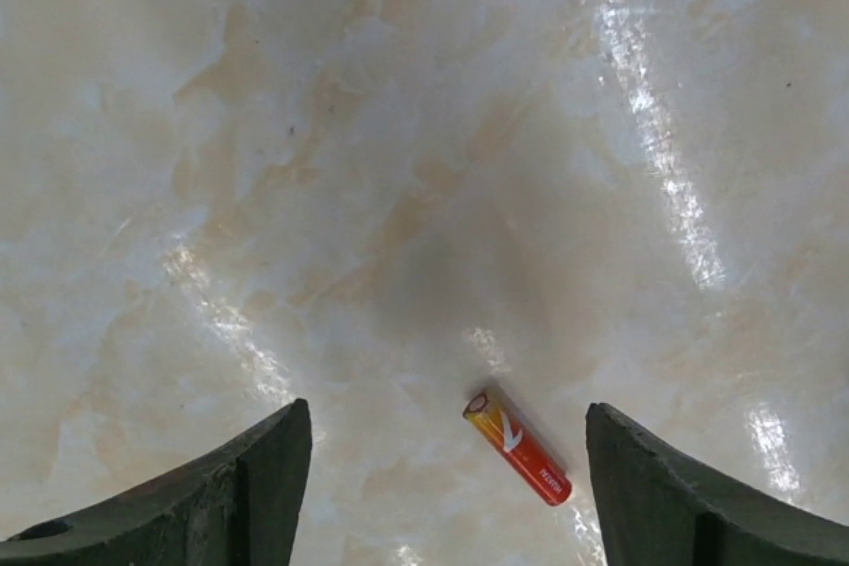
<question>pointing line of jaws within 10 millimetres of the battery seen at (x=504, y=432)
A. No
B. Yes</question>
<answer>A</answer>
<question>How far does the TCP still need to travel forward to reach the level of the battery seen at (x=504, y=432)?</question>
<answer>11 millimetres</answer>
